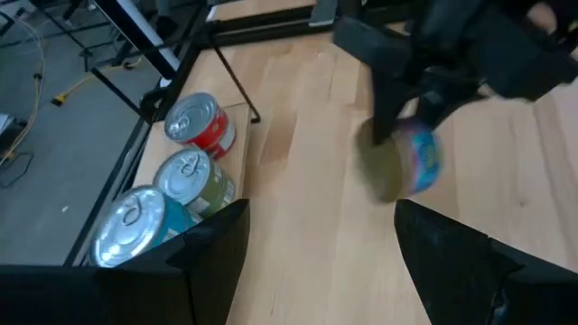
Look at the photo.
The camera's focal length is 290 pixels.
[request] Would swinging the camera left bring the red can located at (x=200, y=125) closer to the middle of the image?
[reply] Yes.
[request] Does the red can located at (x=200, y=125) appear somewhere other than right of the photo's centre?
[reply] Yes.
